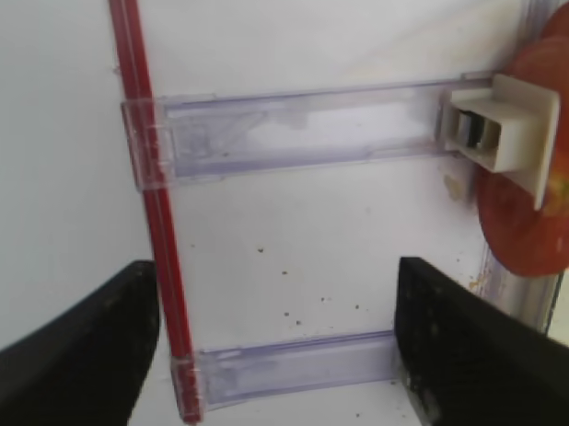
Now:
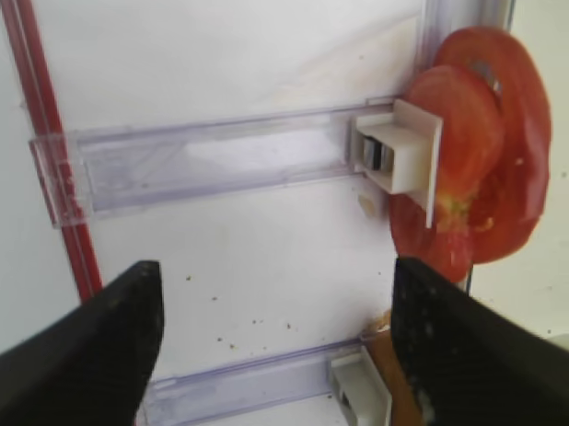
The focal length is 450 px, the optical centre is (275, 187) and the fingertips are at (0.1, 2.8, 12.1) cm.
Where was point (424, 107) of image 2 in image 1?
[532, 81]
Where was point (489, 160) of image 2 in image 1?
out of view
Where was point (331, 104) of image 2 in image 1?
[423, 78]
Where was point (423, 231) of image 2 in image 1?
[522, 215]
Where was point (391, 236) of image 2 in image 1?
[479, 220]
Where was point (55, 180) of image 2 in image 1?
[142, 144]
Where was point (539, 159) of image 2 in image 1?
out of view
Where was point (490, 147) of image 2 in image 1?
out of view
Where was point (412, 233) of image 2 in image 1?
[506, 217]
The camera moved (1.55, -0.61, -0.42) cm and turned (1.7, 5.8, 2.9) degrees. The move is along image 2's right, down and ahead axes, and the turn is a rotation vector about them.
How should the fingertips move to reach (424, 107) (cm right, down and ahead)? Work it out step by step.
Match in image 1: (532, 81)
Lens distortion: small
Corrected for the turn = (532, 81) rotated by (-1.7, -5.8, -2.9) degrees = (468, 89)
Disparity in x = 468 - 424 = 44 px
Pixels from centre = 468 - 275 = 193 px
Depth = (focal length * move right - pixels from centre * move ahead) / disparity = (450 * 1.55 - 193 * (-0.42)) / 44 = (697.5 - (-81.06)) / 44 = 778.56 / 44 = 17.7 cm
Right of the camera = (x - centre x) * depth / focal length = (424 - 275) * 17.7 / 450 = 5.9 cm
Down from the camera = (y - centre y) * depth / focal length = (107 - 187) * 17.7 / 450 = -3.1 cm
From the fingertips = (right, down, depth) - fingertips = (5.9, -3.1, 17.7) - (0.1, 2.8, 12.1) = (5.8, -5.9, 5.6) cm
Between the fingers? no
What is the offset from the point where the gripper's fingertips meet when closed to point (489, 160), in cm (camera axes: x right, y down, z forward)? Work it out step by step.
Match in image 1: out of view, so can't triangulate
Depth ~ 15.9 cm
Right of the camera = (x - centre x) * depth / focal length = (489 - 275) * 15.9 / 450 = 7.6 cm
Down from the camera = (y - centre y) * depth / focal length = (160 - 187) * 15.9 / 450 = -1.0 cm
From the fingertips = (right, down, depth) - fingertips = (7.6, -1.0, 15.9) - (0.1, 2.8, 12.1) = (7.5, -3.8, 3.8) cm
Between the fingers? no
